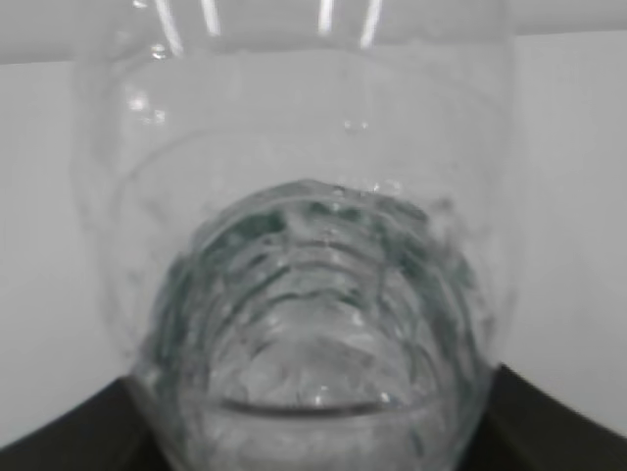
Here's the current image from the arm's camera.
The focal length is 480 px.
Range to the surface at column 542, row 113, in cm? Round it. 28 centimetres.
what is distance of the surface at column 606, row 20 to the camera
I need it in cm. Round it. 37 centimetres.
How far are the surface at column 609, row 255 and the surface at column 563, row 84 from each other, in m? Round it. 0.15 metres.
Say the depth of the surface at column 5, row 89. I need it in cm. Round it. 37 centimetres.
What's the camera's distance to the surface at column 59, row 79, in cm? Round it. 38 centimetres.
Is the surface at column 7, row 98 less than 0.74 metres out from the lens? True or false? True.
